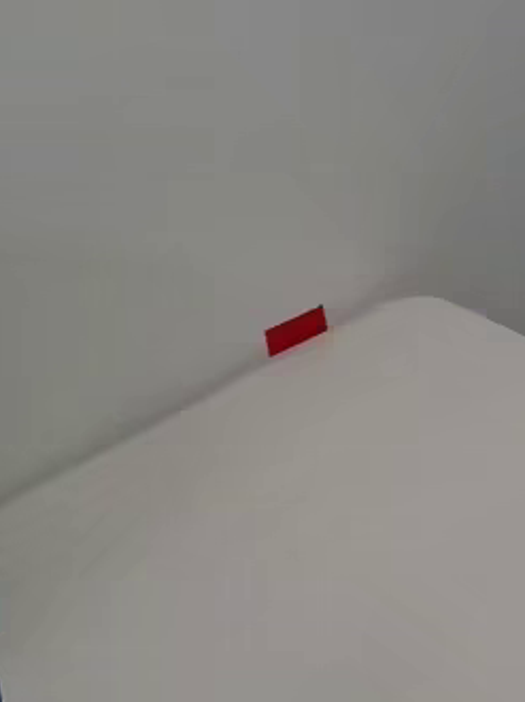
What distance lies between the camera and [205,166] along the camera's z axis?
48.8 centimetres

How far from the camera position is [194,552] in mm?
403

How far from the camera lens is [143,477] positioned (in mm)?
483

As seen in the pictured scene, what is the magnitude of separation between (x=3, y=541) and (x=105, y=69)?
263mm

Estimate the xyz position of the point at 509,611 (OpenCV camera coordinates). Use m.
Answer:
(0.092, 0.097, 0.299)

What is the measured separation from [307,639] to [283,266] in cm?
26.2

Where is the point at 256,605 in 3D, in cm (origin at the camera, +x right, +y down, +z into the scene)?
(-0.3, 11.0, 35.3)

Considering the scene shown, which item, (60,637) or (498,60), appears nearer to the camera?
(60,637)

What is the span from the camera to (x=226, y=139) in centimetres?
48.7

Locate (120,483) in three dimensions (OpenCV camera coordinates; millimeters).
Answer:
(-82, 78, 484)

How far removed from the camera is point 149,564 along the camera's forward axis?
0.406m

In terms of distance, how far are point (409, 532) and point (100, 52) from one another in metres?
0.289

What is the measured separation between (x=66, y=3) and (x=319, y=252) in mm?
196

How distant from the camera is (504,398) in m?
0.421

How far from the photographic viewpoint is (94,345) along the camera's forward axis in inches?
19.80

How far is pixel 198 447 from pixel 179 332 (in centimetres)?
7.5

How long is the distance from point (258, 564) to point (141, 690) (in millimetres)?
77

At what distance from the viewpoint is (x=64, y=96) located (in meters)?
0.452

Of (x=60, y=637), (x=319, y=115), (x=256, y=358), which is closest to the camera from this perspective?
(x=60, y=637)

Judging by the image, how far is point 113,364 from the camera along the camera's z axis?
511 mm

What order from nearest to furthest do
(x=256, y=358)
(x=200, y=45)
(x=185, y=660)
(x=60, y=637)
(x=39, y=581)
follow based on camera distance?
(x=185, y=660), (x=60, y=637), (x=39, y=581), (x=200, y=45), (x=256, y=358)

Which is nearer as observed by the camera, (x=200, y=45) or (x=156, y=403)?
(x=200, y=45)

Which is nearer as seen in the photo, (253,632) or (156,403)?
(253,632)
